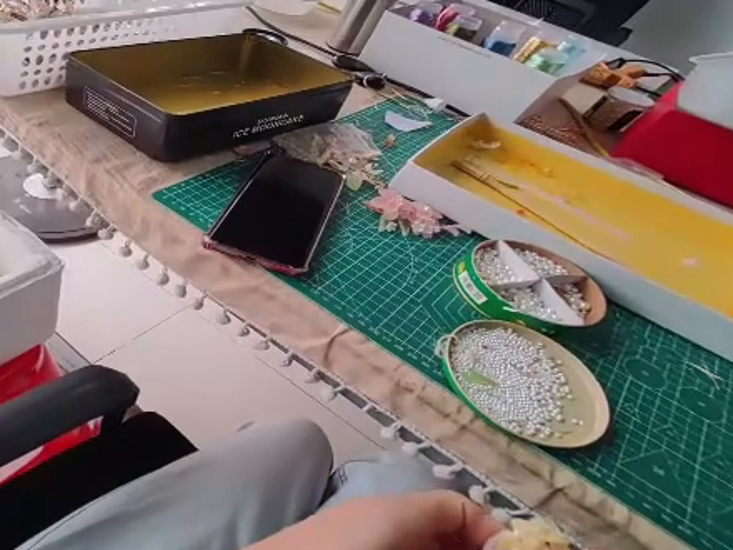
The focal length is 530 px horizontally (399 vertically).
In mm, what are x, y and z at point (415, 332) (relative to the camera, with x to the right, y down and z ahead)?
(28, 50, 386)

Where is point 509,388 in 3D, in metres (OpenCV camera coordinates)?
(0.082, 0.092, 0.382)

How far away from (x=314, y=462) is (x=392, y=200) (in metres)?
0.336

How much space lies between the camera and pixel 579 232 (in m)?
0.570

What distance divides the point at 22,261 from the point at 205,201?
19.4 centimetres

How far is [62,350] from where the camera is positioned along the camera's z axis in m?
0.787

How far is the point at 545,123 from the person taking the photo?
2.555 feet

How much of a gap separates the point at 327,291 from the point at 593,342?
20.4 centimetres

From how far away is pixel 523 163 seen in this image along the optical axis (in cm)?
63.5

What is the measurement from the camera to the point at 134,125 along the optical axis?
0.384m

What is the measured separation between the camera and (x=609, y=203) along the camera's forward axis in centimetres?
63.0

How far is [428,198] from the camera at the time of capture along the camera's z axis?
19.73 inches

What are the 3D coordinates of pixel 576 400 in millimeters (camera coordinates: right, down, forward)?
(123, 103, 402)

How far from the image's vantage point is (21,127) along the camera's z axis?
38.2 cm

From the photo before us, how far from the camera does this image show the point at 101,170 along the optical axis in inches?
14.81

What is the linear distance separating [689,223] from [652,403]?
0.976 ft
